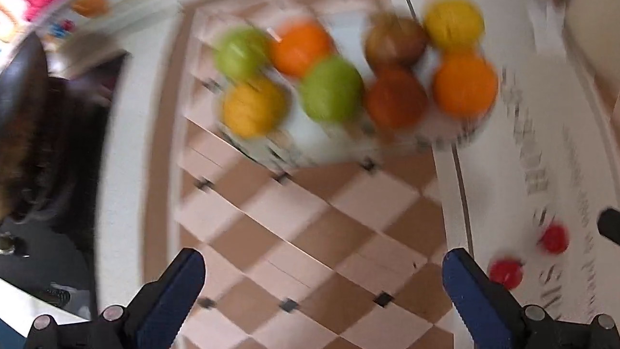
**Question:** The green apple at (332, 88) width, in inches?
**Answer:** 2.2 inches

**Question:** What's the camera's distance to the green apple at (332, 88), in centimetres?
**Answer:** 23.3 centimetres

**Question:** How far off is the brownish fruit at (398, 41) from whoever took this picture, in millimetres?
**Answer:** 237 millimetres

